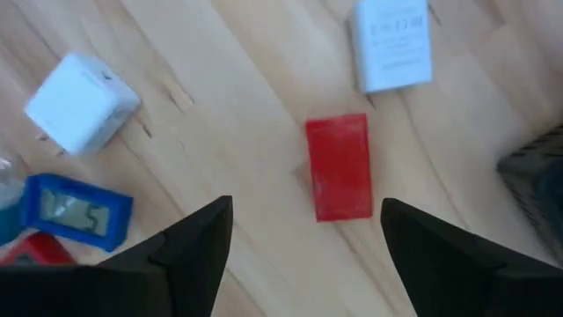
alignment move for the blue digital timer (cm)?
14.2 cm left; 3.7 cm down
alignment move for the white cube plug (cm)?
12.0 cm left; 3.0 cm up
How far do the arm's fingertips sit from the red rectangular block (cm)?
5.8 cm
